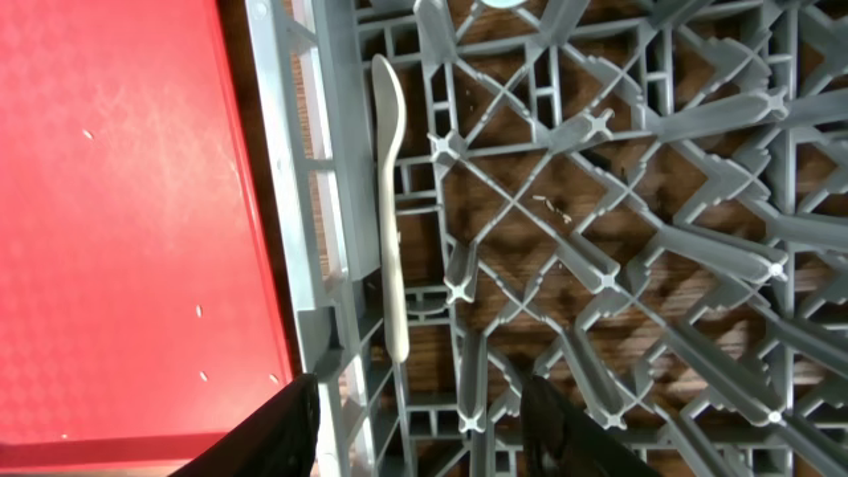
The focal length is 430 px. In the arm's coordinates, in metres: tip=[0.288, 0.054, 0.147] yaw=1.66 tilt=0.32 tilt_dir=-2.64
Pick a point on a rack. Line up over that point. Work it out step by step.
Rack: pixel (598, 265)
Spot straight below the gripper: (443, 309)
Offset right in the picture ≈ 0.056 m
Offset up in the picture ≈ 0.016 m
Picture right, in the arm's axes = (cos(yaw), sin(yaw)) = (cos(1.66), sin(1.66)) = (-0.089, 0.996)
Picture up, in the arm's axes = (-sin(yaw), cos(yaw)) = (-0.996, -0.089)
Move = offset right * picture right + offset up * picture up = 0.056 * (-0.089, 0.996) + 0.016 * (-0.996, -0.089) = (-0.021, 0.054) m
Target = tip + move = (0.288, 0.054) + (-0.021, 0.054) = (0.267, 0.108) m
Distance to move = sqrt((-0.021)^2 + 0.054^2) = 0.058 m
Already lined up (within 0.02 m)? 0.058 >= 0.02, so no
